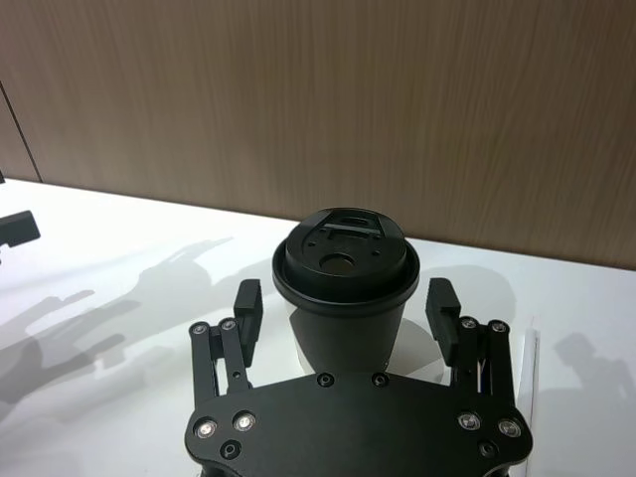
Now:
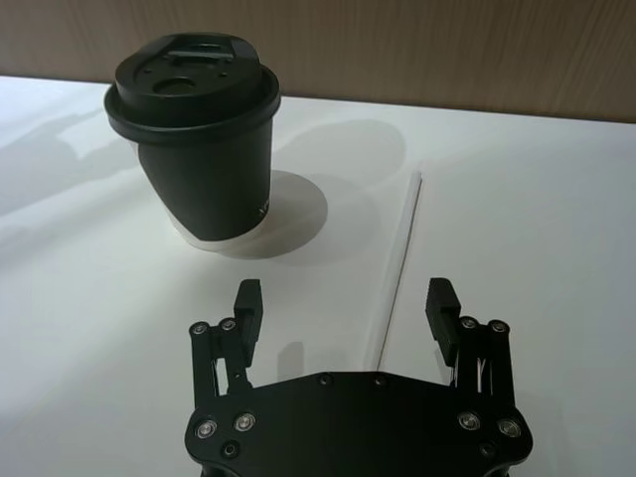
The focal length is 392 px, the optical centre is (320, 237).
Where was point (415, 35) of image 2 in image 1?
[523, 194]
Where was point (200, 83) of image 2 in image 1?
[358, 262]
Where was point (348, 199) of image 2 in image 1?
hidden
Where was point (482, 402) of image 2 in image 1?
on the gripper
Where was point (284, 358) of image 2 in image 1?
out of view
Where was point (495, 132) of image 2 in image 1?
[608, 289]
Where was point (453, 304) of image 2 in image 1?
on the gripper
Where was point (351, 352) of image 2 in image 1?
out of view
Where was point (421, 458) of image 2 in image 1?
on the gripper
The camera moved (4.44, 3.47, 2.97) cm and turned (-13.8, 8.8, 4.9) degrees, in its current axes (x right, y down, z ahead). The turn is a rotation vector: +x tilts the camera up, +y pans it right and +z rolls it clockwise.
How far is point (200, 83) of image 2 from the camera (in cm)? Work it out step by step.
In image 1: (358, 262)
Lens distortion: small
Corrected for the turn = (358, 262) rotated by (13.8, -8.8, -4.9) degrees = (295, 166)
Shift in x = 295 - 200 = 95 px
Pixels from centre = 295 - 320 = -25 px
Depth = (focal length * move right - pixels from centre * move ahead) / shift = (392 * 4.44 - (-25) * 2.97) / 95 = (1740.48 - (-74.25)) / 95 = 1814.73 / 95 = 19.1 cm
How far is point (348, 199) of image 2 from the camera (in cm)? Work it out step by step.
In image 1: hidden, so can't triangulate
Depth by eye: about 29.3 cm
